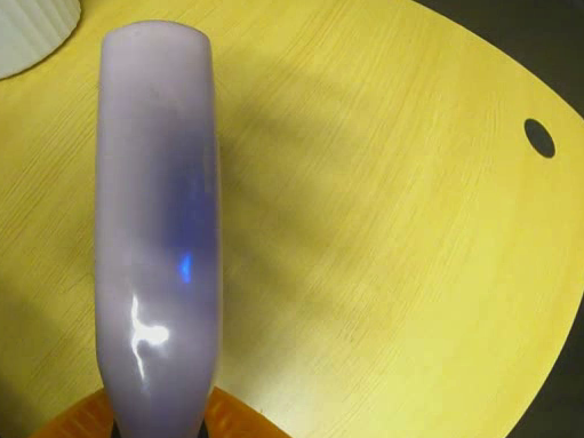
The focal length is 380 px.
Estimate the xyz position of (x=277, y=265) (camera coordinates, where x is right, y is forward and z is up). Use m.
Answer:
(-0.010, 0.254, -0.037)

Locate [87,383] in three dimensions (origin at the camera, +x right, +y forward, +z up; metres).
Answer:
(-0.136, 0.205, -0.135)

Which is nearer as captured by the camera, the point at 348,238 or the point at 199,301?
the point at 199,301

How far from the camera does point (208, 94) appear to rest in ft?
0.327

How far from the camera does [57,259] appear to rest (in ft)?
0.714

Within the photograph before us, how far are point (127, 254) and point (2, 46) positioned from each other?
274 millimetres

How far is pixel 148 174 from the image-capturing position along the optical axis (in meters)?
0.085

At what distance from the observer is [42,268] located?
0.699 feet

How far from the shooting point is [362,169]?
0.285 metres

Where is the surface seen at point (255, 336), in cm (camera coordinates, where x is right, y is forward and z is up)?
(-2.2, 24.1, -9.1)

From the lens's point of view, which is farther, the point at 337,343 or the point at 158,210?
the point at 337,343

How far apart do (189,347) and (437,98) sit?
0.341m

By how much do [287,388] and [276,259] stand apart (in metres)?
0.106

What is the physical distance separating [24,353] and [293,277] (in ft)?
0.687

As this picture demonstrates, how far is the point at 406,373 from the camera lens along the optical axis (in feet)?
0.855

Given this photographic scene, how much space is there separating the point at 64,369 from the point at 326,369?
0.630 ft

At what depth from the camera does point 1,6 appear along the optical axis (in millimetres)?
160

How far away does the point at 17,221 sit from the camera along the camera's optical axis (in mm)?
214

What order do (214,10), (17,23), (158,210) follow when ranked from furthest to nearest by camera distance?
(214,10)
(17,23)
(158,210)

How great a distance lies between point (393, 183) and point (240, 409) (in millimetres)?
231

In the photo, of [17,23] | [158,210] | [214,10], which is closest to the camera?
[158,210]

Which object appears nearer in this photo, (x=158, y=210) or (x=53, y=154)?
(x=158, y=210)

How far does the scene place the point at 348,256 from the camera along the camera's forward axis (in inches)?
10.52
